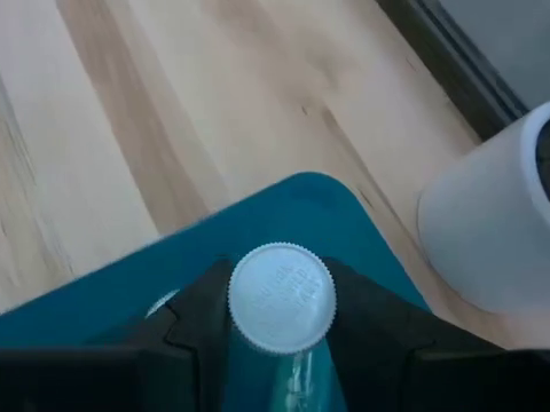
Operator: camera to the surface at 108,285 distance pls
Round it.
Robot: 11 cm
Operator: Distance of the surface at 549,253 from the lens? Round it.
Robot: 16 cm
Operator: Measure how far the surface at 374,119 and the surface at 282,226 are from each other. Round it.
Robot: 14 cm
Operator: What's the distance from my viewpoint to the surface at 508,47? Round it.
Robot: 32 cm
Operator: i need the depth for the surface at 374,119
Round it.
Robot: 25 cm
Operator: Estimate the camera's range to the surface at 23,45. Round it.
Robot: 21 cm
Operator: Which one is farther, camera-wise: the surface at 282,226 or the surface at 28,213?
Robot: the surface at 28,213
